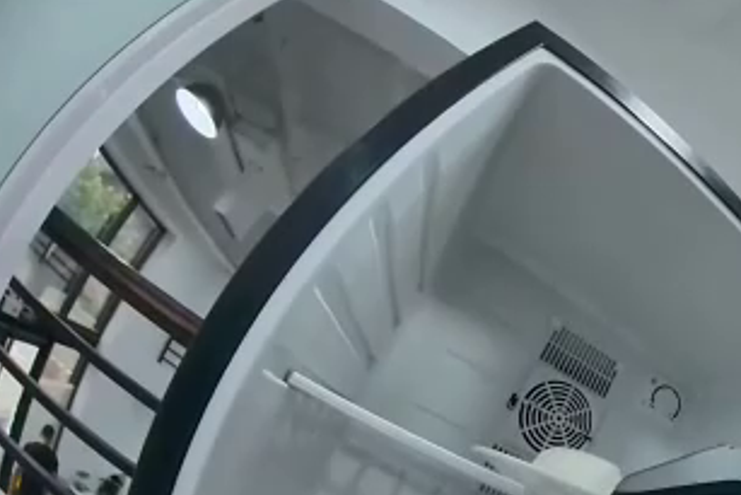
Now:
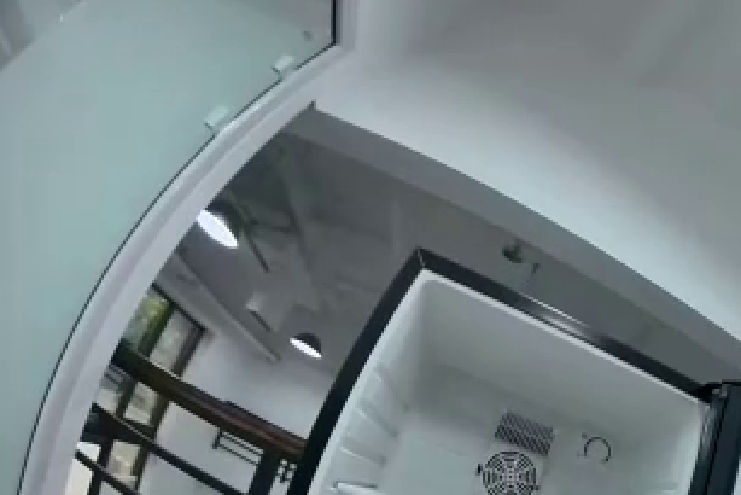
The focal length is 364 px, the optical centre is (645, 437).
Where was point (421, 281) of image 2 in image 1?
[523, 66]
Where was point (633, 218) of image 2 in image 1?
hidden
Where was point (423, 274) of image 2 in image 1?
[533, 55]
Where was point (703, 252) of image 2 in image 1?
hidden
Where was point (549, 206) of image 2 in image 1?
hidden
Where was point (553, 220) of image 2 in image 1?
hidden
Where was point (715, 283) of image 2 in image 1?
hidden
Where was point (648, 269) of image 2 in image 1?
hidden
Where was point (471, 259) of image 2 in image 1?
hidden
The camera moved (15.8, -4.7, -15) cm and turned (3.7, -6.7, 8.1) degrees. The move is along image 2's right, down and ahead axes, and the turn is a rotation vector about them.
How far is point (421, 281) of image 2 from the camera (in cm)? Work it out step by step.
Match in image 1: (523, 66)
Lens distortion: too large to triangulate
Depth by eye ≈ 33.8 cm
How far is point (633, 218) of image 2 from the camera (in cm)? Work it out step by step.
Match in image 1: hidden, so can't triangulate
Depth by eye ≈ 164.3 cm
